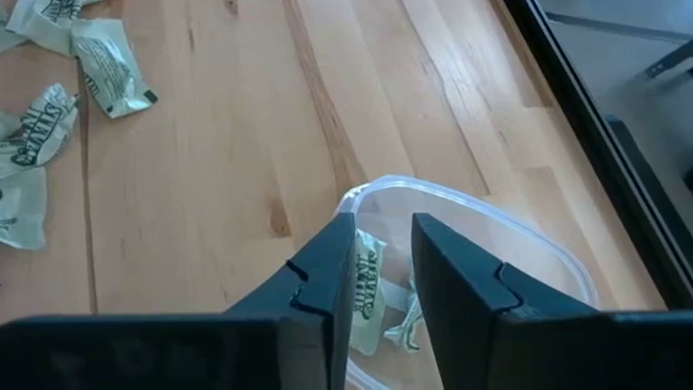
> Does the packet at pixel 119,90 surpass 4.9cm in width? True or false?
false
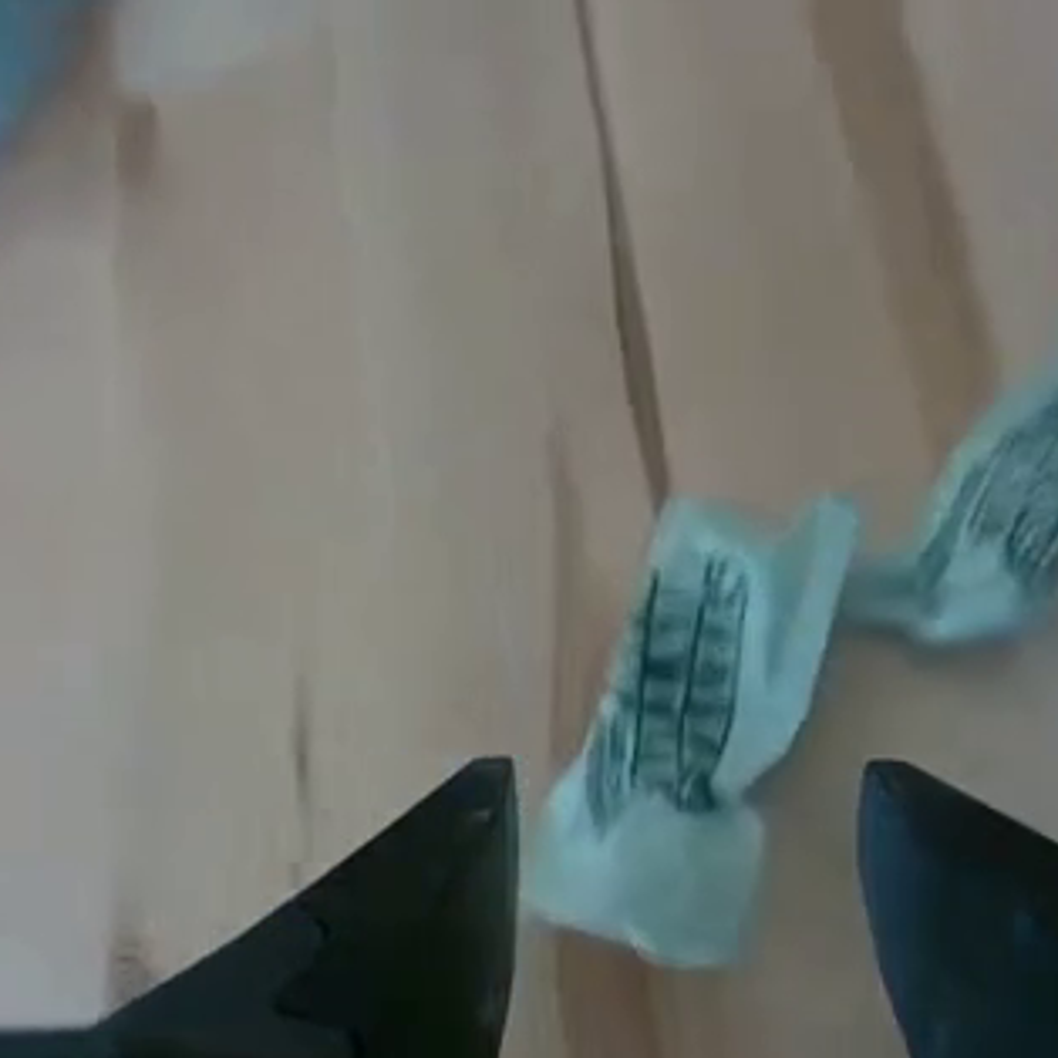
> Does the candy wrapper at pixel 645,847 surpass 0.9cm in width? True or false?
true
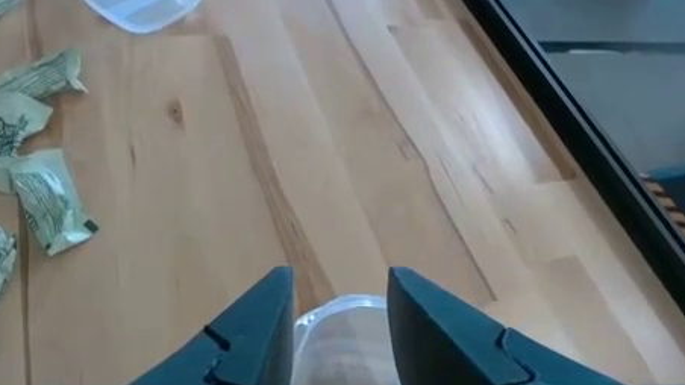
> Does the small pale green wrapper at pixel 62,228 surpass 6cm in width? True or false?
false
